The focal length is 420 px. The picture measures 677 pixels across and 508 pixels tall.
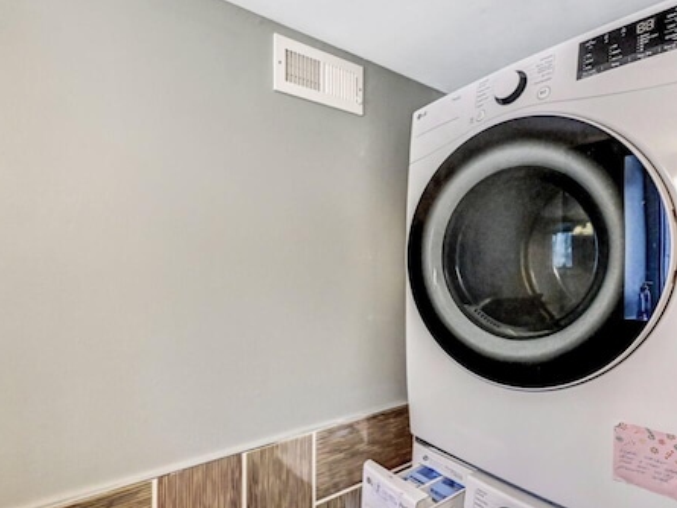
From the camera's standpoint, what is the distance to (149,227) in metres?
0.95

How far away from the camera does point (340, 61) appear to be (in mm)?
1301

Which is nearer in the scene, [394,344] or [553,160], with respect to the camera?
[553,160]

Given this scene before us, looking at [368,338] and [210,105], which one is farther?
[368,338]

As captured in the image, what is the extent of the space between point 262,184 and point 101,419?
2.19 feet

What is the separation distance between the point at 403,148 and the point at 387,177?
0.44 feet

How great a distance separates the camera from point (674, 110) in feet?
2.41

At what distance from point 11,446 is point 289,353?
630mm

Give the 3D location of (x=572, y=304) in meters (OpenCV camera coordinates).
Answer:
(0.48, 0.11, 0.87)

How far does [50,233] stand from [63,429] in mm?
399

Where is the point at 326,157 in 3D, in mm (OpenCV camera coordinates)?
(-38, -288, 1271)

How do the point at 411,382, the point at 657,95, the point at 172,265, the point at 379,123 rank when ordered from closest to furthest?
the point at 657,95
the point at 172,265
the point at 411,382
the point at 379,123

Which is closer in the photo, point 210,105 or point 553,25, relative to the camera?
point 210,105

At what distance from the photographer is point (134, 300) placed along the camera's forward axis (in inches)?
36.2

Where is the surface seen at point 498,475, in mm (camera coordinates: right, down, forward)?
(375, 522, 971)

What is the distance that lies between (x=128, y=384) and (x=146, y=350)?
0.08 m

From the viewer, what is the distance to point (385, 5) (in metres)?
1.12

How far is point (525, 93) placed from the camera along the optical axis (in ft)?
3.11

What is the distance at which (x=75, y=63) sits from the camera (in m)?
0.88

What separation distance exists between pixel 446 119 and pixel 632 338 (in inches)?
26.8

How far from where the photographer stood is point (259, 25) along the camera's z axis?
1.15 m

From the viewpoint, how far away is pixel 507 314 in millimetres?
999

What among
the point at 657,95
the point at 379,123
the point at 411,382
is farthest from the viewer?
the point at 379,123
